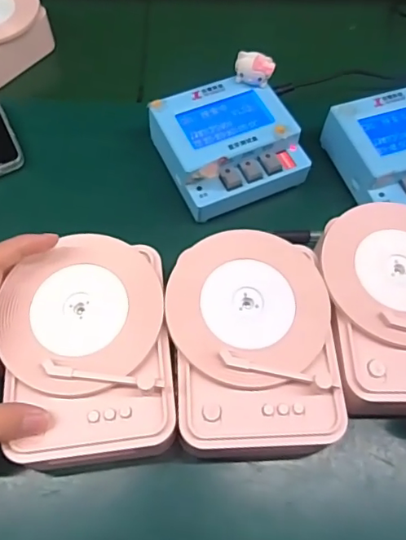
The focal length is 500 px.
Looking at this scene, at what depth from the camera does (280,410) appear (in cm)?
30.0

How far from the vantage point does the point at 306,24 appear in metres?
0.542

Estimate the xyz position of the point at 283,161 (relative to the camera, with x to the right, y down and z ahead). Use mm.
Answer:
(64, -86, 393)

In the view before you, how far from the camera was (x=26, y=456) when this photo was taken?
28.8 cm

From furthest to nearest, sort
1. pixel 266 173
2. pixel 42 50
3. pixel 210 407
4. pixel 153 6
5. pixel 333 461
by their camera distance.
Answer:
pixel 153 6
pixel 42 50
pixel 266 173
pixel 333 461
pixel 210 407

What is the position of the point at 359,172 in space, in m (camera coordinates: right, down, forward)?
(0.123, -0.077, 0.390)

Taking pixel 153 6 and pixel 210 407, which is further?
pixel 153 6

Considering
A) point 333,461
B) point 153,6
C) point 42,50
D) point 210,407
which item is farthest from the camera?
point 153,6

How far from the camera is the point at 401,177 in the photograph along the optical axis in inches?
15.11

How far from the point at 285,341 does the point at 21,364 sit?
156 mm

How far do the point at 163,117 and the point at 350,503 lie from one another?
0.293 metres

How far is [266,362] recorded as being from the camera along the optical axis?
30.4cm

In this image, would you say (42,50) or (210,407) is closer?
(210,407)

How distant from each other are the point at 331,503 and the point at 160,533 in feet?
0.342

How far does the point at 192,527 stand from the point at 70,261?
0.585 feet

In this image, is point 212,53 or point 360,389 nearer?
point 360,389

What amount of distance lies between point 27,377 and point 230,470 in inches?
5.42

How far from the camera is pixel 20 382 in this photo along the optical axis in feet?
0.986

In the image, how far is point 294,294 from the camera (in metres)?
0.324

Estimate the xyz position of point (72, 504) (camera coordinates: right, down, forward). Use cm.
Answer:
(-7.8, 13.8, 31.8)

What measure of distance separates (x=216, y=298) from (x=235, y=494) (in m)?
0.120

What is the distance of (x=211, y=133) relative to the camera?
0.386 m

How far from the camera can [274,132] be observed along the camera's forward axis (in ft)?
1.256
